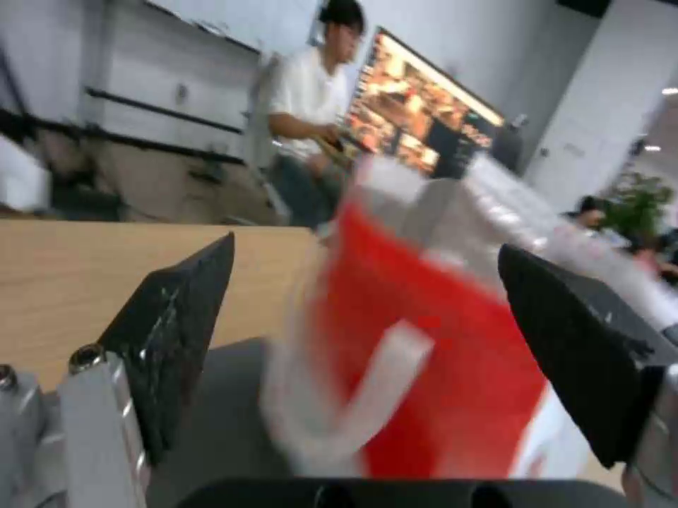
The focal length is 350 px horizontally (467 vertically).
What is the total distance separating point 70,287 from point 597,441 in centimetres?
57.0

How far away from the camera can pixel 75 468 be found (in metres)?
0.059

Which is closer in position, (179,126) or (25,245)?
(25,245)

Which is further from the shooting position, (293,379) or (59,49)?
(59,49)

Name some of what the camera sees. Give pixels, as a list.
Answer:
- looping white handle [353,409]

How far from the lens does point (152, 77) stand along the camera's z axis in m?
2.504

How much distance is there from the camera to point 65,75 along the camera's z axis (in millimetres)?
2139

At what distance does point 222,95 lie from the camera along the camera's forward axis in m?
2.913

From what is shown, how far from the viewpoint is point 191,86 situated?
2713mm

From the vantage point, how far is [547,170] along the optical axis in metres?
4.826

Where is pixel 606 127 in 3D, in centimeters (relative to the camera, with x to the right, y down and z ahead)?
(346.2, -124.4, 437.8)

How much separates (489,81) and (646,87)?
1.792m

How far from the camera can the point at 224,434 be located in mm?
398

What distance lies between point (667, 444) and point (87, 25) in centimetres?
283.7

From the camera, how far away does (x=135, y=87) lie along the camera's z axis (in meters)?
2.462

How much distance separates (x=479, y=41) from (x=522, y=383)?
15.838 ft

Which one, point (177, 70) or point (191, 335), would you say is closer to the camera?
point (191, 335)

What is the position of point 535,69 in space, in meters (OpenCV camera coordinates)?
(2.827, -2.008, 4.873)
